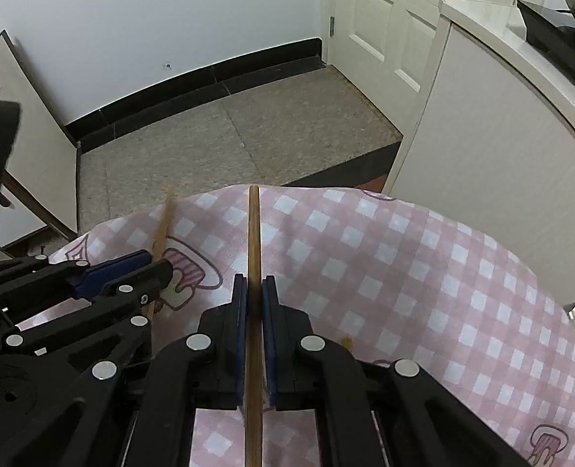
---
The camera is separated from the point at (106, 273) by 13.1 centimeters.
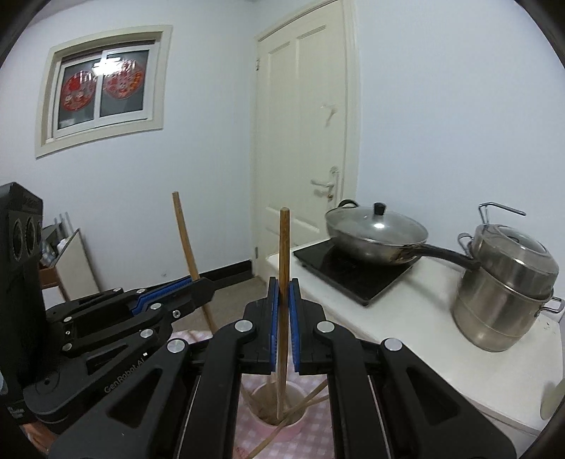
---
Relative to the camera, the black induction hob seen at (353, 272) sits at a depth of 52.0 centimeters.
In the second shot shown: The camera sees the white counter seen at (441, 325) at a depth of 36.1 centimeters.
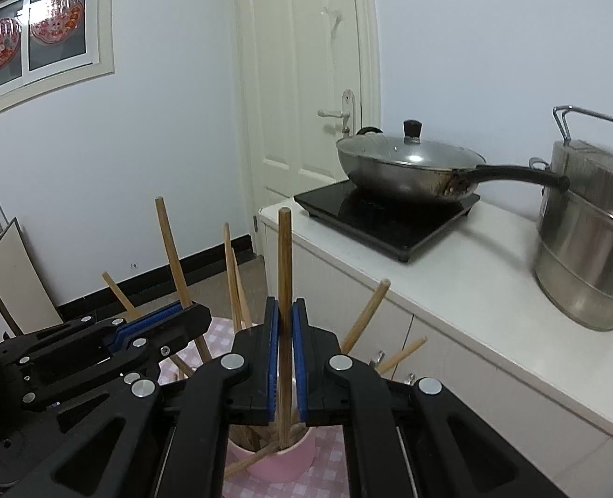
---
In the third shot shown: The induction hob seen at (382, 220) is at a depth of 47.0 centimeters.
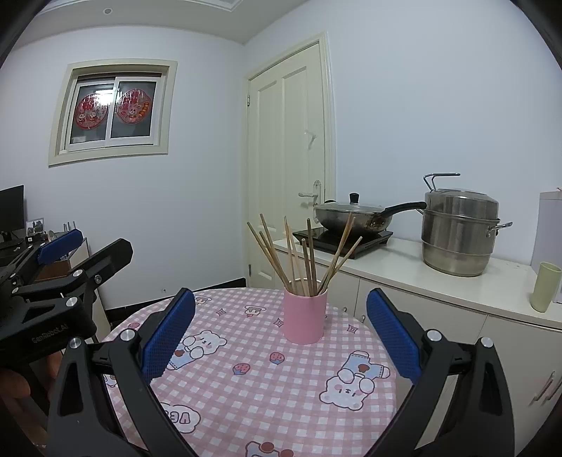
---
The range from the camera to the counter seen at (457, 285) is 39.4 centimeters.
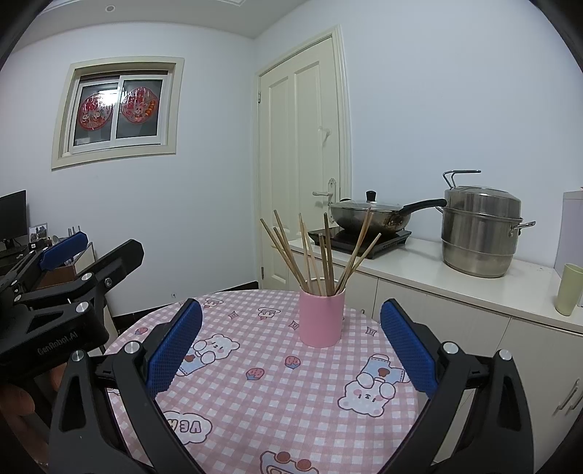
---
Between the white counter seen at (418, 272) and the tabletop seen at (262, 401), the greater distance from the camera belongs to the white counter.
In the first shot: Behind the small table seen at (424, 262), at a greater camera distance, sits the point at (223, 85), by 106.4 centimeters.
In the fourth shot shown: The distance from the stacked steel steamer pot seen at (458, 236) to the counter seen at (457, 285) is 13.0 centimeters.
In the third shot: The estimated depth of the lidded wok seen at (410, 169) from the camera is 40.8 centimeters.
